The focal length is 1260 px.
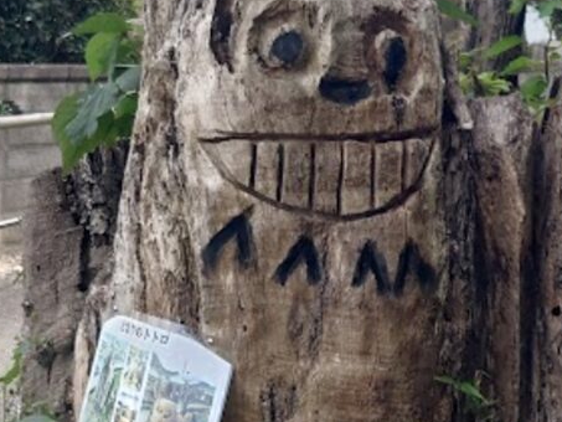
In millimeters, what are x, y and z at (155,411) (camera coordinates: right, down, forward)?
(-233, 371, 2359)

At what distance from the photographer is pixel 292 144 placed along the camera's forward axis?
2.28 meters

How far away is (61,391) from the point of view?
280 centimetres

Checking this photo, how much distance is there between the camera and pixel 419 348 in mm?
2343

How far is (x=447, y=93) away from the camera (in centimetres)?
240

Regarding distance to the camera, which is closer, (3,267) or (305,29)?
(305,29)

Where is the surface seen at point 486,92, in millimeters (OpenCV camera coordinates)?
(483, -278, 2957)

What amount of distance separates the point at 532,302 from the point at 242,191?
2.07 ft

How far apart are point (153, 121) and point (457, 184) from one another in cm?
59

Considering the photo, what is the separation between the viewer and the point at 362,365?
231 centimetres

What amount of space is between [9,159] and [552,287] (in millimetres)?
6144

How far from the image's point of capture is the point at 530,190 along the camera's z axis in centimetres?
248

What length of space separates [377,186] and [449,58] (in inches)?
13.1

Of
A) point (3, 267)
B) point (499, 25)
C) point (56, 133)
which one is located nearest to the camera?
point (56, 133)

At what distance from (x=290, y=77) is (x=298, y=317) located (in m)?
0.44

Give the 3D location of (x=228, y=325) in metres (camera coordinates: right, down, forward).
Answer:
(-0.10, 0.21, 2.32)

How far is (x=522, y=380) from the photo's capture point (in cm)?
246

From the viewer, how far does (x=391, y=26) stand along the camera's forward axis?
2332 mm

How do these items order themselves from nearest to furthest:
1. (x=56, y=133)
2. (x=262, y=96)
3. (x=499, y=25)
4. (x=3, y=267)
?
(x=262, y=96) < (x=56, y=133) < (x=499, y=25) < (x=3, y=267)

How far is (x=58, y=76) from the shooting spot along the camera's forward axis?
859 cm

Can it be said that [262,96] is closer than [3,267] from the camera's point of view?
Yes

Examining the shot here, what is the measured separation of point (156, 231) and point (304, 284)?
313 mm

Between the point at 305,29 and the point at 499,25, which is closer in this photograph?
the point at 305,29
